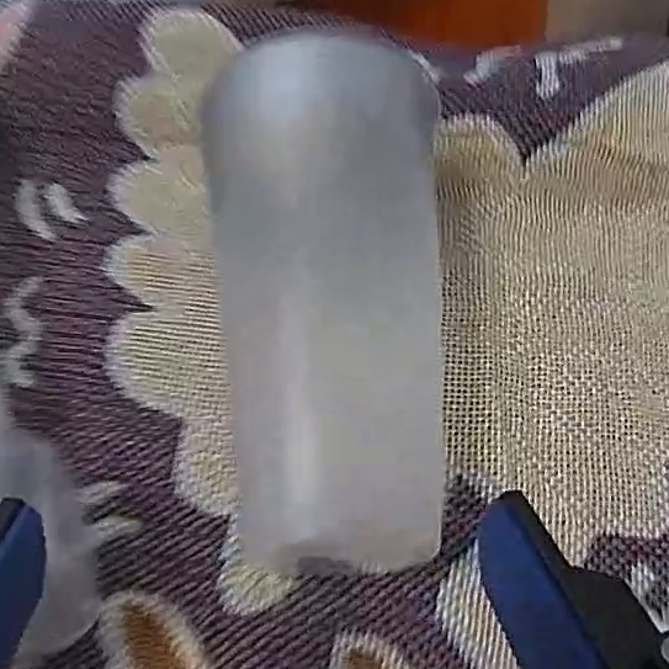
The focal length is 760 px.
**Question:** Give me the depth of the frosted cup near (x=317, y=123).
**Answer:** about 22.2cm

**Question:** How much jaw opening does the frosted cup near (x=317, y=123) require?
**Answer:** about 6.6cm

